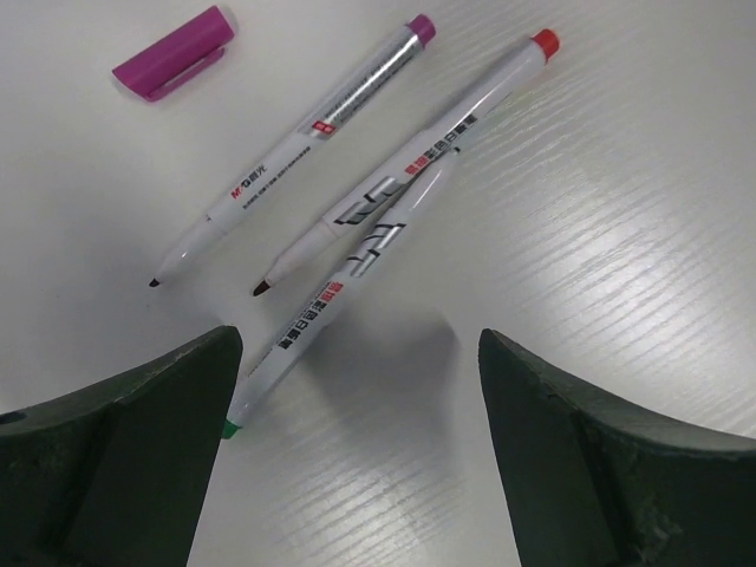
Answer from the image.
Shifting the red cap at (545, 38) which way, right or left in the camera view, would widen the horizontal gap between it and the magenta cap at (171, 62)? right
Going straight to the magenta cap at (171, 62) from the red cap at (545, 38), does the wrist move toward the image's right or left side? left
